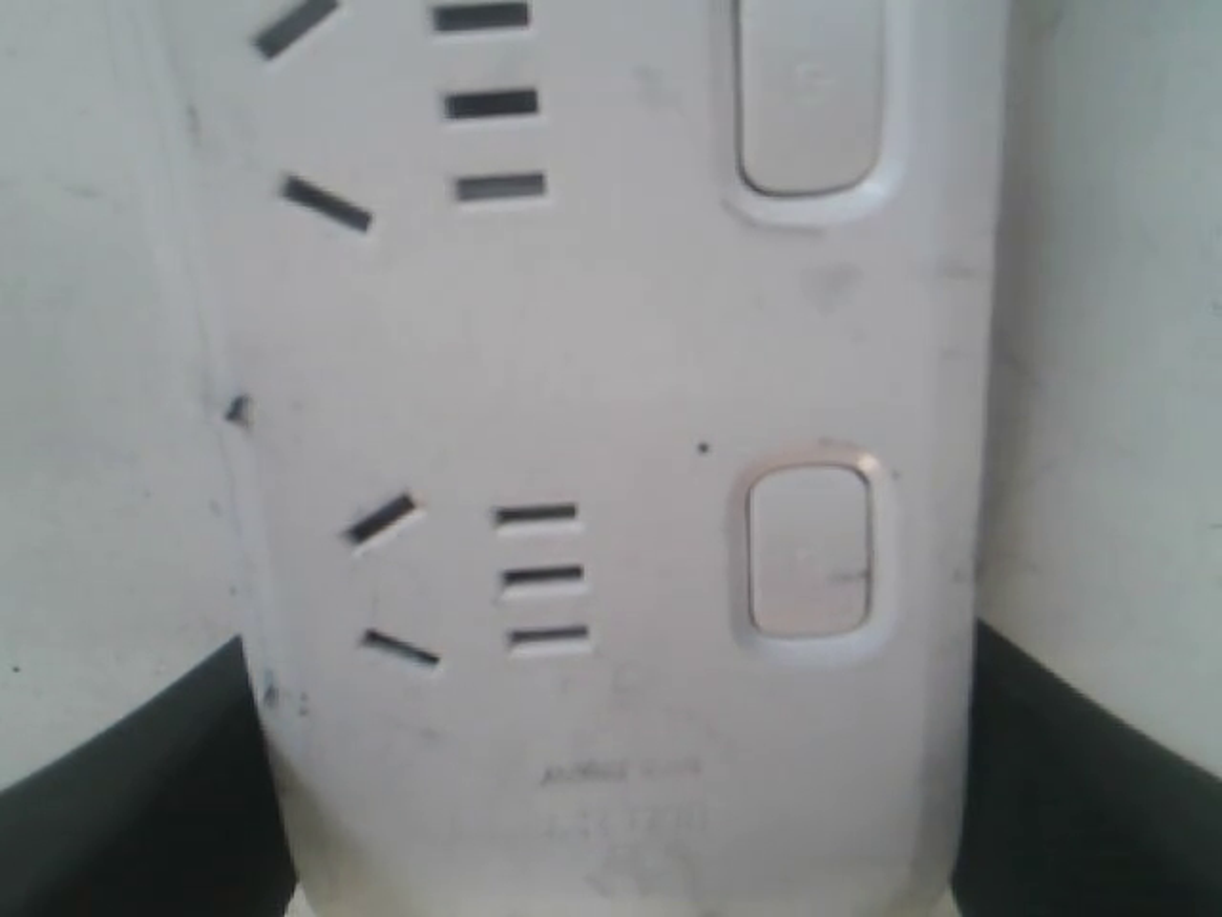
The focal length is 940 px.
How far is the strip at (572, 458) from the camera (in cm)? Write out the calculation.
Physical size: about 5.6 cm
Opposite edges: (226, 458), (982, 458)
Apparent size = 982 - 226 = 756 px
Depth = focal length * physical size / apparent size = 940 * 5.6 / 756 = 7.0 cm
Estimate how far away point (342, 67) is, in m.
0.062
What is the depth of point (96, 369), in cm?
10.5
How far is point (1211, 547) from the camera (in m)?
0.112
